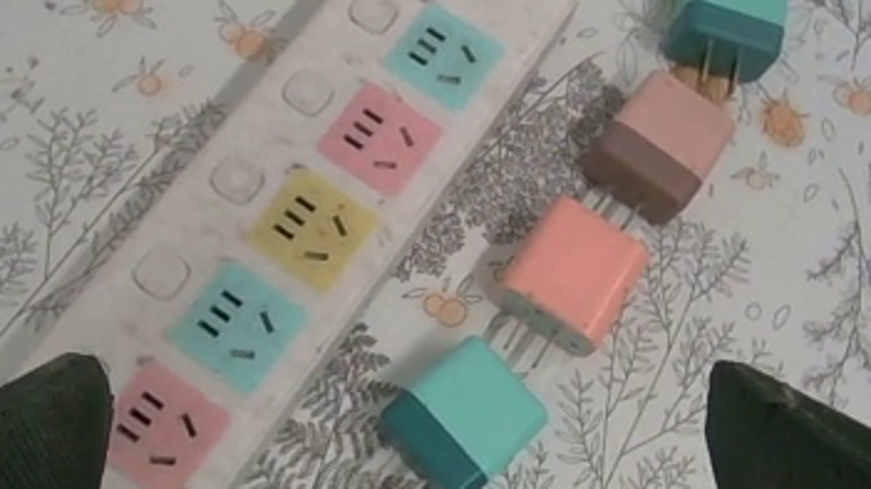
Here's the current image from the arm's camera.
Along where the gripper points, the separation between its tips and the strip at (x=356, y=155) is seventeen centimetres.
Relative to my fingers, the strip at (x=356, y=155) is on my left.
